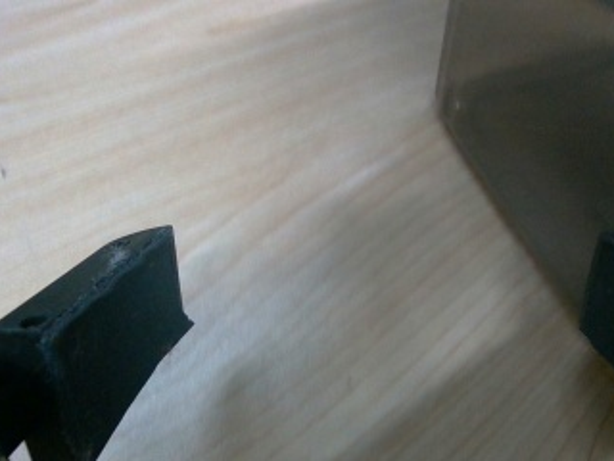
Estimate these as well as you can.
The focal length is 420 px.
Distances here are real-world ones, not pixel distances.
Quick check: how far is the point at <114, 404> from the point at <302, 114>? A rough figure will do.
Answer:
roughly 126 millimetres
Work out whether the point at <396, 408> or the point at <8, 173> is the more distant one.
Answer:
The point at <8, 173> is the farther one.
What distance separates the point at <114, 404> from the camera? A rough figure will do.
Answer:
I'd say 73 millimetres.
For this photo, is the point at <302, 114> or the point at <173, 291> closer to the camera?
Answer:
the point at <173, 291>
